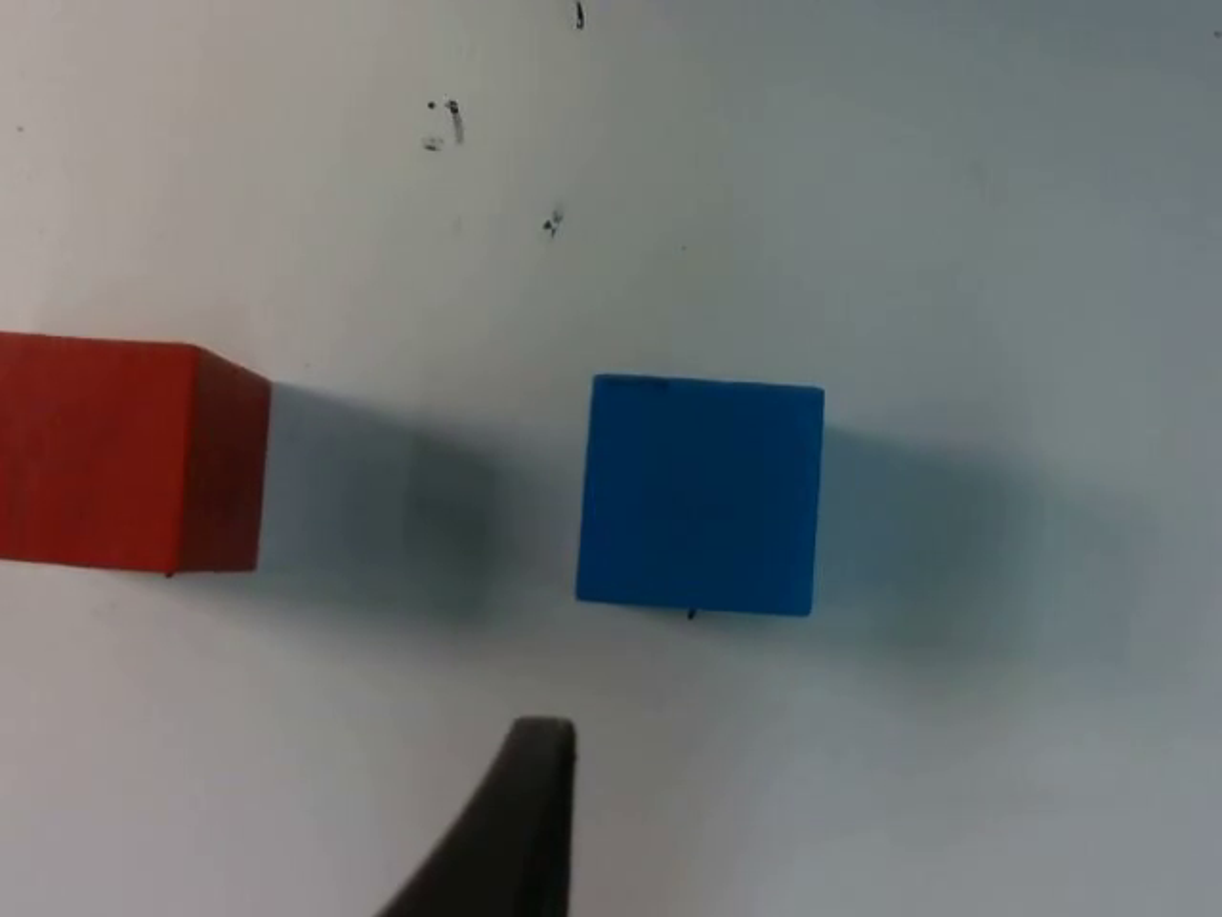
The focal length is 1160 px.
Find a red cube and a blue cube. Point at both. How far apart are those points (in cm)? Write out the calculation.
Red cube: at (125, 453), depth ≈ 25.0 cm
Blue cube: at (701, 493), depth ≈ 24.6 cm
Difference in the image plane ≈ 12.3 cm
Depth difference = 25.0 - 24.6 = 0.4 cm
Total distance = sqrt(difference in the image plane^2 + depth difference^2) = sqrt(12.3^2 + 0.4^2) = 12.3 cm
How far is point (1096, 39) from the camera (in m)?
0.303
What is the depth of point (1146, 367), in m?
0.296
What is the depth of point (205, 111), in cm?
30.7
